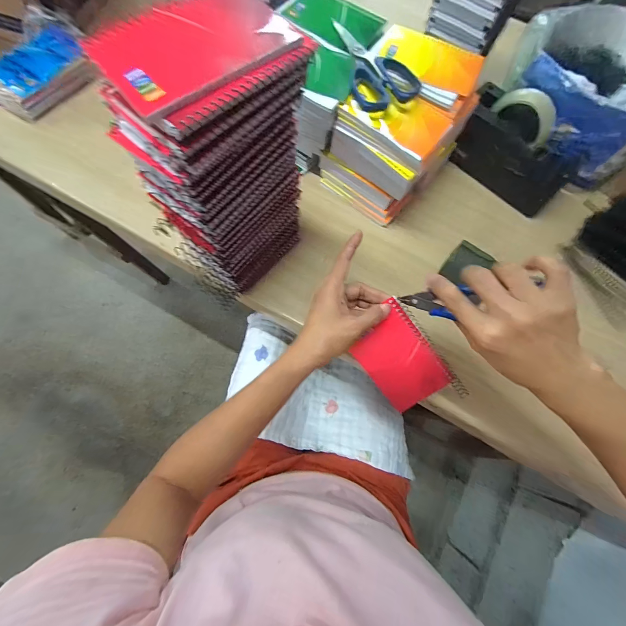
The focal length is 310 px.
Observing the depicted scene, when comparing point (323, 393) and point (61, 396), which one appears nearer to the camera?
point (323, 393)

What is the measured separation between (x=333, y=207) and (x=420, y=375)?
0.982 feet

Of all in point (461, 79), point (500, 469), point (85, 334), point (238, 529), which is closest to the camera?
point (238, 529)

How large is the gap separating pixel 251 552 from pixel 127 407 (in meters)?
1.343

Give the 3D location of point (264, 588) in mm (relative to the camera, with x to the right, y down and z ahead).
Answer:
(-32, 182, 204)

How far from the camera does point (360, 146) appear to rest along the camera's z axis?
41.8 centimetres

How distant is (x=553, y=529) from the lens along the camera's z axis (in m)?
0.811

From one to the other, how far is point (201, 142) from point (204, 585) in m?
0.294

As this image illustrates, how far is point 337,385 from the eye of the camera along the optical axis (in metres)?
0.624

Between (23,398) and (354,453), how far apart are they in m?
1.489

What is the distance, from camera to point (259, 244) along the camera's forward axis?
39.7 cm

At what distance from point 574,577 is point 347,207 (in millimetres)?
827

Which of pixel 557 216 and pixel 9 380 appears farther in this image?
pixel 9 380

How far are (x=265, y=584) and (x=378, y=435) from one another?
0.374 metres

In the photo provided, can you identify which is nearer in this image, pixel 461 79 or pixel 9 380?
pixel 461 79

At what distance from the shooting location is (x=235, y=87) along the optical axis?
8.29 inches

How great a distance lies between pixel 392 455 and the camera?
21.47 inches

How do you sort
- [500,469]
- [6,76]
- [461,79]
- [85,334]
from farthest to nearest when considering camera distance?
[85,334]
[500,469]
[6,76]
[461,79]

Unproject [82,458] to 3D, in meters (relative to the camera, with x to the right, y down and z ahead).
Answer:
(-0.939, 0.594, 1.262)

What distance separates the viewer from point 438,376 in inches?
14.53

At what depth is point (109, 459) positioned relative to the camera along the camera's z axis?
1.294 m

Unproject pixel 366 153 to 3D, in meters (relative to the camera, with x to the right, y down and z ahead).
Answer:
(0.072, -0.217, 0.420)

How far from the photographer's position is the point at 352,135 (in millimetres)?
412
